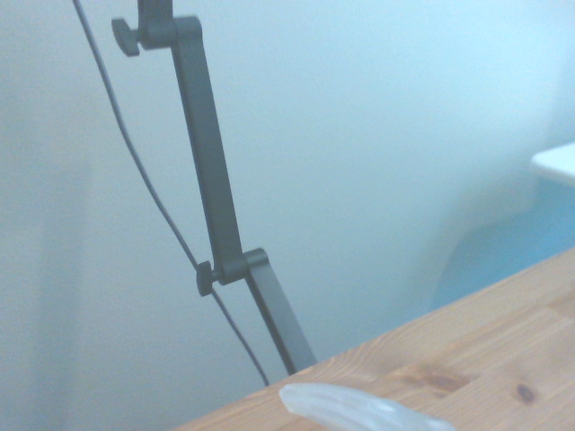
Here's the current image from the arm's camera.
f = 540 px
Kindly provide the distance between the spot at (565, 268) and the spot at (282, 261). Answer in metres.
0.322 m

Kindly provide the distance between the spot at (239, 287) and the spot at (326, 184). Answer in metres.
0.171 m

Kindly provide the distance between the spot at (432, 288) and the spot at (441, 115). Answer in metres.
0.302 m

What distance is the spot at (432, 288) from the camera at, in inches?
35.9 in

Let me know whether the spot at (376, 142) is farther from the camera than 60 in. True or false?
false

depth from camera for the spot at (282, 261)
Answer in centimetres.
70.1 cm

